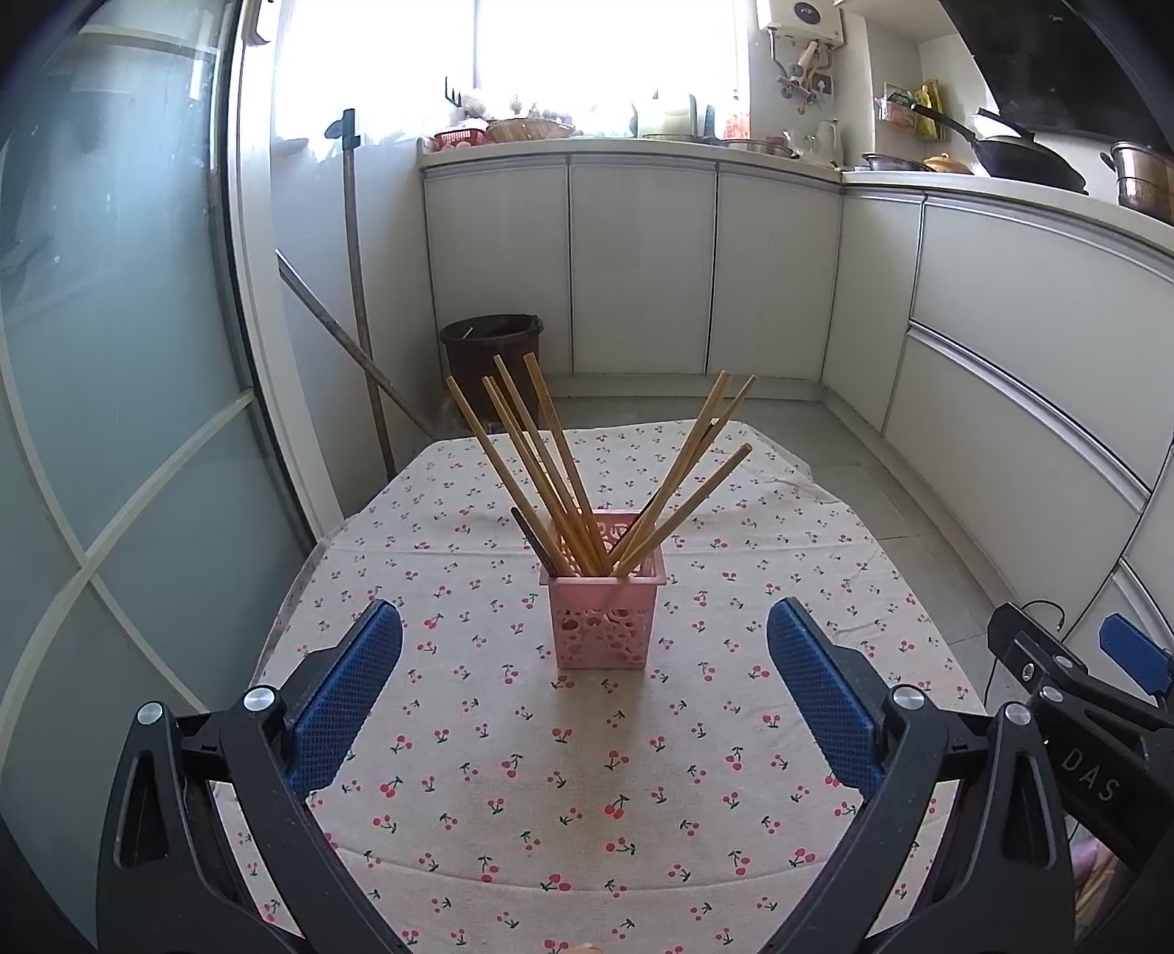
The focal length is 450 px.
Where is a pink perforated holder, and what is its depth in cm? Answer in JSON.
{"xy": [604, 621], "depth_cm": 29.3}
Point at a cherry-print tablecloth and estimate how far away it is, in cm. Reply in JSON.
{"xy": [514, 793], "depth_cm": 23.9}
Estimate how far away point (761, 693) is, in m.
0.297
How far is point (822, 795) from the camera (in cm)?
21.8
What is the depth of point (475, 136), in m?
1.000
